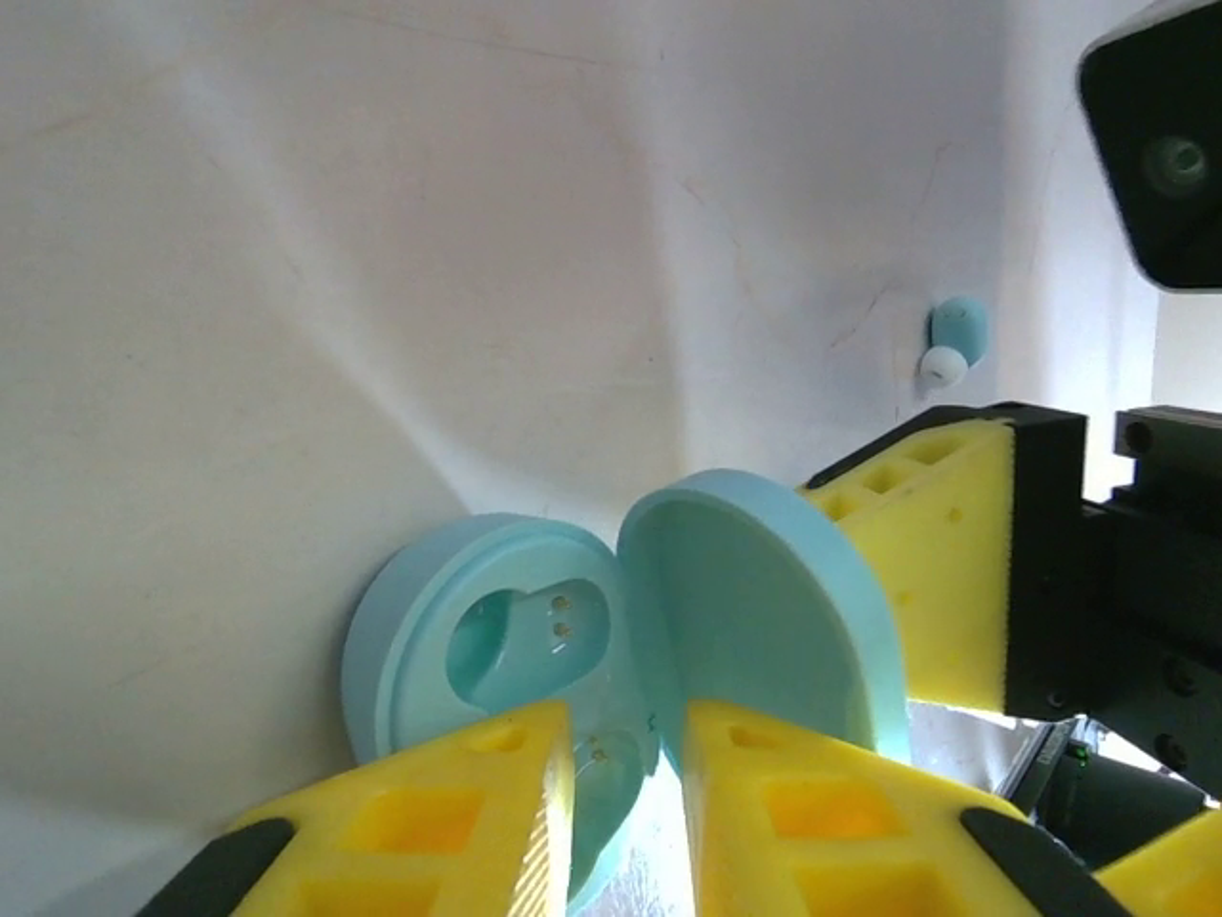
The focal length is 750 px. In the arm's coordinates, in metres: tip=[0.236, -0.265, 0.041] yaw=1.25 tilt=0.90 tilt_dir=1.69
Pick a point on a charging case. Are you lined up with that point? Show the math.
Charging case: at (497, 640)
Going straight down, the gripper lands at: (576, 717)
Gap right in the picture ~ -0.009 m
Gap up in the picture ~ 0.012 m
Picture right, in the arm's axes = (cos(yaw), sin(yaw)) = (cos(1.25), sin(1.25)) = (0.315, 0.949)
Picture up, in the arm's axes = (-sin(yaw), cos(yaw)) = (-0.949, 0.315)
Move = gap right * picture right + gap up * picture up = -0.009 * (0.315, 0.949) + 0.012 * (-0.949, 0.315) = (-0.014, -0.005) m
Goal = tip + move = (0.236, -0.265) + (-0.014, -0.005) = (0.222, -0.270) m
Length of the move = sqrt((-0.014)**2 + (-0.005)**2) = 0.015 m
Lined up (within 0.02 m)? 0.015 < 0.02, so yes
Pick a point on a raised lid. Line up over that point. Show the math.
Raised lid: at (764, 612)
Going straight down, the gripper lands at: (576, 717)
Gap right in the picture ~ 0.009 m
Gap up in the picture ~ 0.017 m
Picture right, in the arm's axes = (cos(yaw), sin(yaw)) = (cos(1.25), sin(1.25)) = (0.315, 0.949)
Picture up, in the arm's axes = (-sin(yaw), cos(yaw)) = (-0.949, 0.315)
Move = gap right * picture right + gap up * picture up = 0.009 * (0.315, 0.949) + 0.017 * (-0.949, 0.315) = (-0.013, 0.014) m
Goal = tip + move = (0.236, -0.265) + (-0.013, 0.014) = (0.223, -0.251) m
Length of the move = sqrt((-0.013)**2 + 0.014**2) = 0.019 m
Lined up before moving (within 0.02 m)? 0.019 < 0.02, so yes
